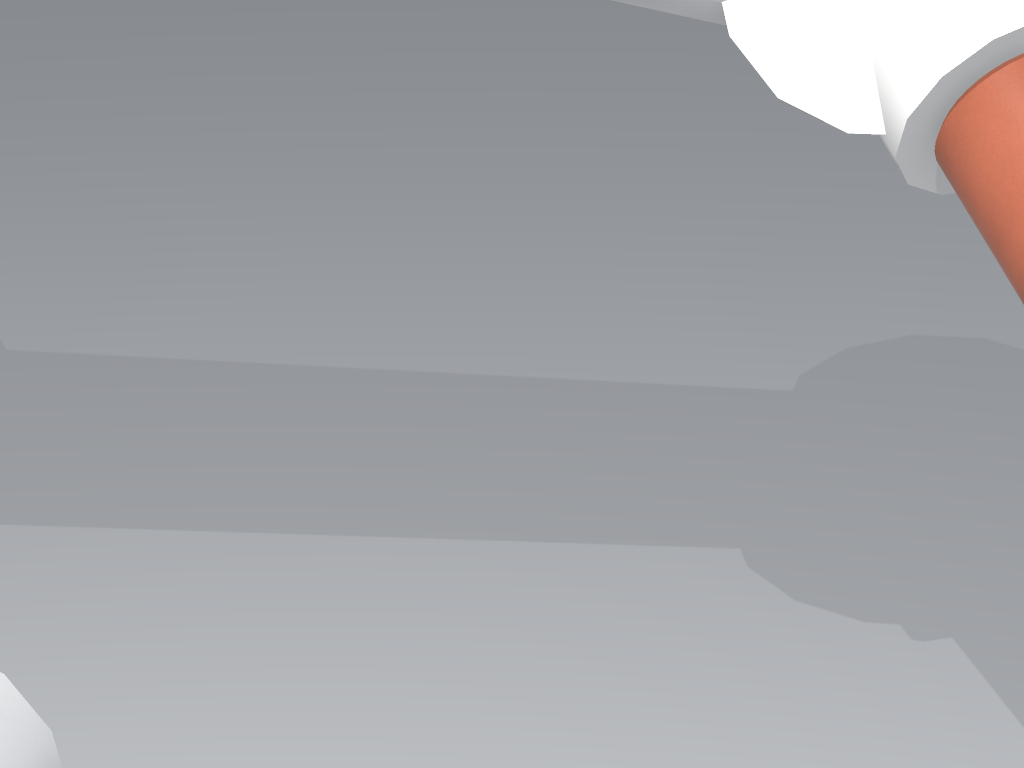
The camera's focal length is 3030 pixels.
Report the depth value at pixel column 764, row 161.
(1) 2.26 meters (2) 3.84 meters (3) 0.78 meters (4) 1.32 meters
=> 1
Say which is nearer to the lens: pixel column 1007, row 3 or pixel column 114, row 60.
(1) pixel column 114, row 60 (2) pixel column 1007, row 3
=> 2
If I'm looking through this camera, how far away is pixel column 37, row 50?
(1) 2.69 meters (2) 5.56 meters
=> 1
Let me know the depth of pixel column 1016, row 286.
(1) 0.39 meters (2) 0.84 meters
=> 2
